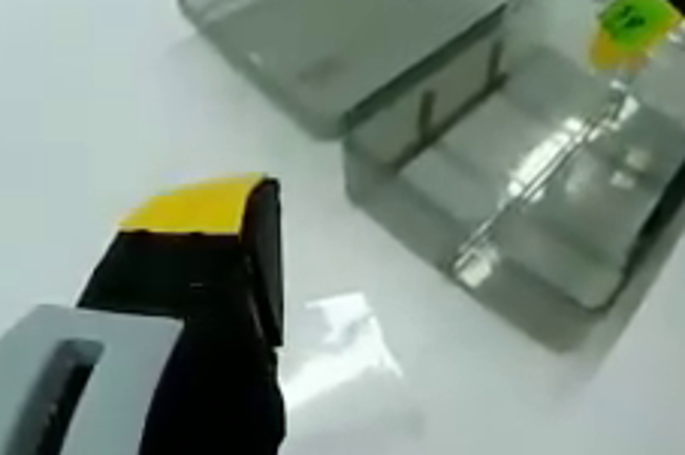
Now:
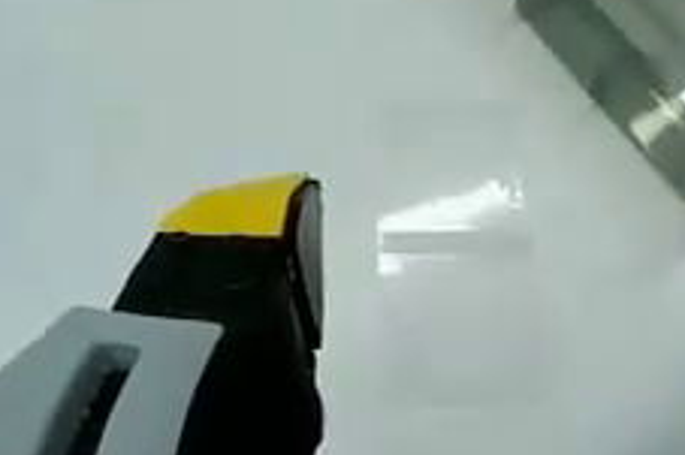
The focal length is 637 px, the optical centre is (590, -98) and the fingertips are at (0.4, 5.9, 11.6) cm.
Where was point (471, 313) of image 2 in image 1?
out of view
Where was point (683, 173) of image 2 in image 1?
[546, 329]
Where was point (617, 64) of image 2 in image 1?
[455, 236]
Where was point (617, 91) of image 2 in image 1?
[463, 262]
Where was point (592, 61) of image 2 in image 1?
[431, 237]
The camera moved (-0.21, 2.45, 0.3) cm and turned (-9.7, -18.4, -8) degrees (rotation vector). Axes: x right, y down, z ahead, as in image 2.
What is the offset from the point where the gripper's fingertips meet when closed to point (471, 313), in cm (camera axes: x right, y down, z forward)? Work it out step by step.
Same point in image 1: out of view, so can't triangulate
Depth by eye: about 16.7 cm
Right of the camera: about -3.7 cm
Down from the camera: about 12.9 cm
From the fingertips = (right, down, depth) - fingertips = (-3.7, 12.9, 16.7) - (0.4, 5.9, 11.6) = (-4.1, 7.0, 5.1) cm
Would closing now pinch that exact spot? no
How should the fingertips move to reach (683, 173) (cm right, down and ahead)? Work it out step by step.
Same point in image 1: (546, 329)
Lens distortion: too large to triangulate
Depth by eye: about 21.0 cm
Right of the camera: about 3.3 cm
Down from the camera: about 9.6 cm
From the fingertips = (right, down, depth) - fingertips = (3.3, 9.6, 21.0) - (0.4, 5.9, 11.6) = (2.9, 3.7, 9.4) cm
Would closing now pinch that exact spot? no
